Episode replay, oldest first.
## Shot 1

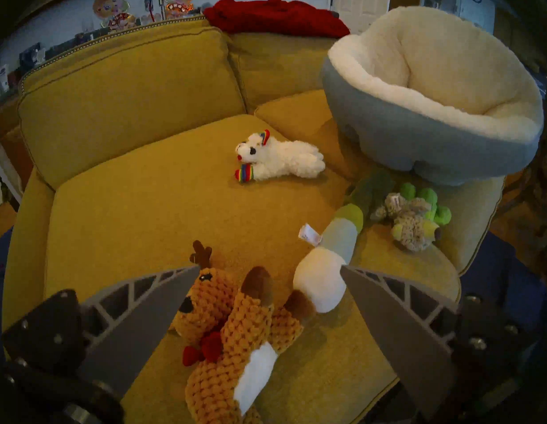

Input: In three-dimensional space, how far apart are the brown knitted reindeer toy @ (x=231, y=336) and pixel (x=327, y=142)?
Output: 47.4 cm
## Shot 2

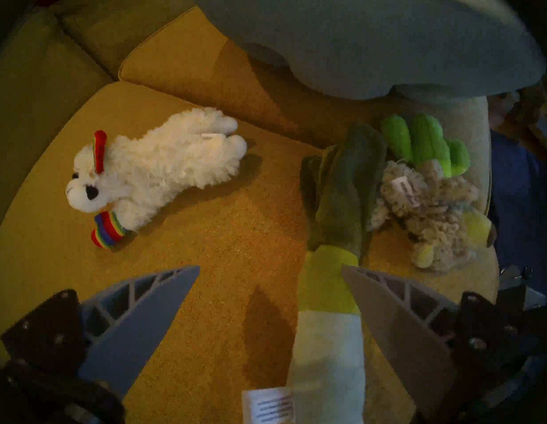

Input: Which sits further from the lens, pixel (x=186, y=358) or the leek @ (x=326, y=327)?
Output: pixel (x=186, y=358)
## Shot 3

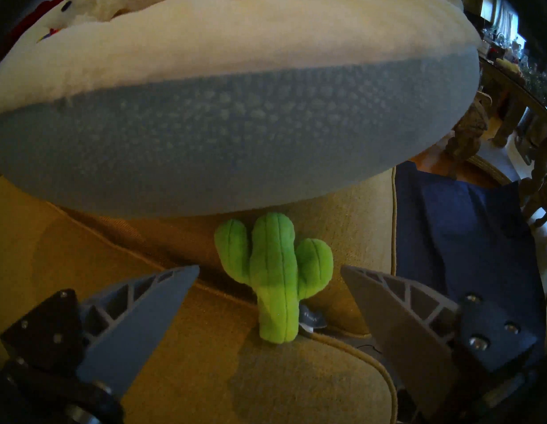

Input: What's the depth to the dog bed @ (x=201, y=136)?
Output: 5.9 cm
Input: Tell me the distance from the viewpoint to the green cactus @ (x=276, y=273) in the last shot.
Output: 16.5 cm
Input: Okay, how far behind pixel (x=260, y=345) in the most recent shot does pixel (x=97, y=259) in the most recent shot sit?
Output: 3.5 cm
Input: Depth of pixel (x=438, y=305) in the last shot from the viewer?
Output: 6.6 cm
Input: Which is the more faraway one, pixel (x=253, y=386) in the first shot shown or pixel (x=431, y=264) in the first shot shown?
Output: pixel (x=431, y=264) in the first shot shown
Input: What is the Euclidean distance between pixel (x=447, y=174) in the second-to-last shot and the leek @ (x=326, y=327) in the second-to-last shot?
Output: 19.6 cm
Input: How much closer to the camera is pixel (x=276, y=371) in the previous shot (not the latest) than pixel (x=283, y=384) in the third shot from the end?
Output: 5.4 cm
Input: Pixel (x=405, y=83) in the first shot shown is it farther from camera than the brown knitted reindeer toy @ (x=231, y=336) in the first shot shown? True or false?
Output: true
